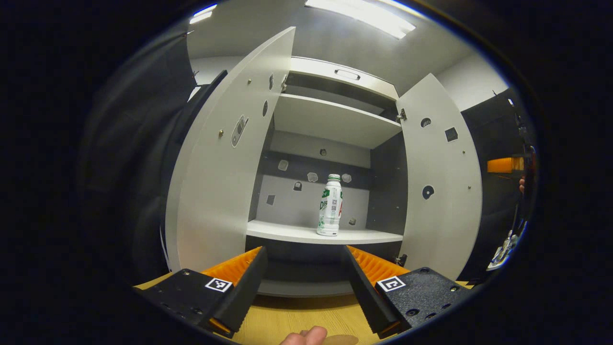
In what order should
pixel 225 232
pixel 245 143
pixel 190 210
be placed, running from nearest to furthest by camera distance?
pixel 190 210
pixel 225 232
pixel 245 143

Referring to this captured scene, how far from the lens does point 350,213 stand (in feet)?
2.114

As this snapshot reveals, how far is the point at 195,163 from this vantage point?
0.105 m

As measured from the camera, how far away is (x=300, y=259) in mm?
585

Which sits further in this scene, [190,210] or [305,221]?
[305,221]

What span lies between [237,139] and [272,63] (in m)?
0.209

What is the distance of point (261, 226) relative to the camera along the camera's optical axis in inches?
16.30

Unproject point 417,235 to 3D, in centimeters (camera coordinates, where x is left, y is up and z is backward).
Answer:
(-32.0, -19.7, -31.6)

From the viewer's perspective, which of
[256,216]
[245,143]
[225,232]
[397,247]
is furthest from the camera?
[256,216]

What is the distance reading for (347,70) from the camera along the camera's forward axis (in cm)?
49.8

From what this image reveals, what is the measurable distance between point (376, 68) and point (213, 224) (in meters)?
2.247

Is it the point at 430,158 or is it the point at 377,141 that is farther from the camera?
the point at 377,141

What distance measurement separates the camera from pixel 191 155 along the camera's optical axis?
0.318 feet

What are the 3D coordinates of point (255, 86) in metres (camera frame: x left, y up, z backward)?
(0.079, 0.156, -0.194)

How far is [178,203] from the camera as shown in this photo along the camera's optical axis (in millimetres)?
85

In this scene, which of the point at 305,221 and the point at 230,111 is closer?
the point at 230,111

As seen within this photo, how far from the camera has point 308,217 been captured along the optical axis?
0.608 meters

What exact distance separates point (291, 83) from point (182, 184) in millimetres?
606

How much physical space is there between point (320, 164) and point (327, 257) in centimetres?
47.8

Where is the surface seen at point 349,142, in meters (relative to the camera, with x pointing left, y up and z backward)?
(-0.206, 0.171, -0.675)

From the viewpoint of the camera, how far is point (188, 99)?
72.0 centimetres

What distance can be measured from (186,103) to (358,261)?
123.2cm

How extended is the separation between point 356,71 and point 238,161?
66.1cm
